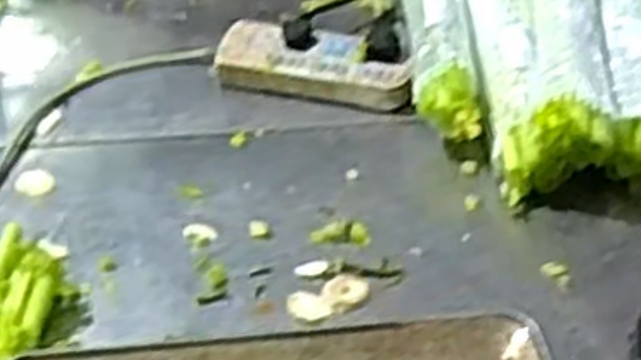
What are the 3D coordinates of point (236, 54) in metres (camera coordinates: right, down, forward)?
(-0.077, -0.115, 1.010)

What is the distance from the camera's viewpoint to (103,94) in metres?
1.02

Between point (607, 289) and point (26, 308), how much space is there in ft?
1.36

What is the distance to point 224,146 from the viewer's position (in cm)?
96.1

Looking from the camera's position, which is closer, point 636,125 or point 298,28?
point 636,125

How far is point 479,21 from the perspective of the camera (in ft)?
3.36

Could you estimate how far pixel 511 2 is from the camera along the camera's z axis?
3.380 ft

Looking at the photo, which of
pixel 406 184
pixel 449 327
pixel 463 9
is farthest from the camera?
pixel 463 9

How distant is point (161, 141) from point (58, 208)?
11.7 centimetres

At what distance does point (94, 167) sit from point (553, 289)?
39.6 cm

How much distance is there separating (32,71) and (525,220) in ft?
1.57

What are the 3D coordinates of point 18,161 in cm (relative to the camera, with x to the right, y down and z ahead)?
(-25.7, -1.5, 94.0)

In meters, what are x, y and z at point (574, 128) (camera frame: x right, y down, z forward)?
(0.197, -0.040, 0.856)

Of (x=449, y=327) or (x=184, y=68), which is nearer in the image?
(x=449, y=327)

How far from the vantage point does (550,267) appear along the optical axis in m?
0.84

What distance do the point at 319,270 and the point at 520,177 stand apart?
18.4 centimetres

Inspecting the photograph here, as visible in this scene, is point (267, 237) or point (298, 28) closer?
point (267, 237)

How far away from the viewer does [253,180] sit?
3.038 ft

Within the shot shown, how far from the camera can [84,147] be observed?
959 millimetres

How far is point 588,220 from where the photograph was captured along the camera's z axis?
0.89 m

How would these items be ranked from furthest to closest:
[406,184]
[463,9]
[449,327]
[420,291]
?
[463,9] > [406,184] > [420,291] > [449,327]

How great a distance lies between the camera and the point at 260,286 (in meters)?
0.84

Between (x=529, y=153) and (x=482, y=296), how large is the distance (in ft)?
0.43
